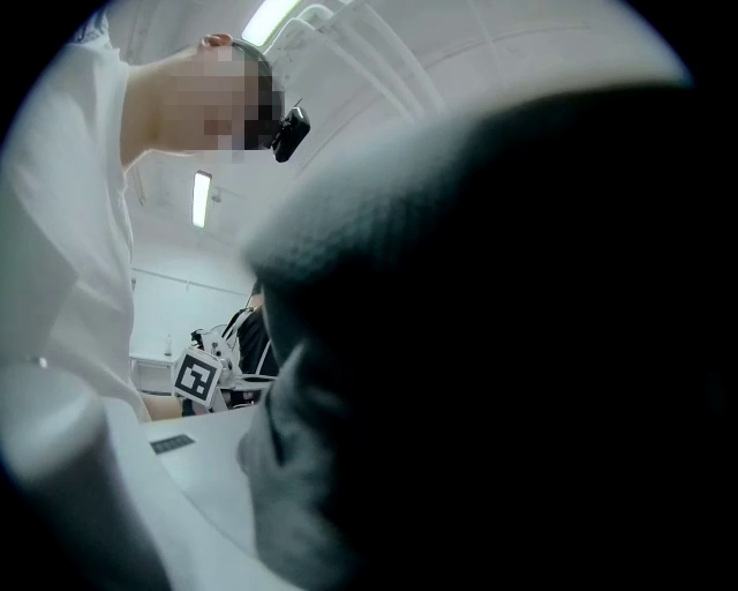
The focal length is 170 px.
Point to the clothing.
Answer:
(495, 346)

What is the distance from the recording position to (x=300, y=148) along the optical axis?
1.418 metres

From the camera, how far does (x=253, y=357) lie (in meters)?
0.841

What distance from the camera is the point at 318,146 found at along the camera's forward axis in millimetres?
1407

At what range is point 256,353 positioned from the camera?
33.37 inches

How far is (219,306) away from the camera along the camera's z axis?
263.8 centimetres

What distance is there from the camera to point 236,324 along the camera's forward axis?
0.871 meters

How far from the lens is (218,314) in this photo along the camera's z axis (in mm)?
2588

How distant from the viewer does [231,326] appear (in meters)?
0.888
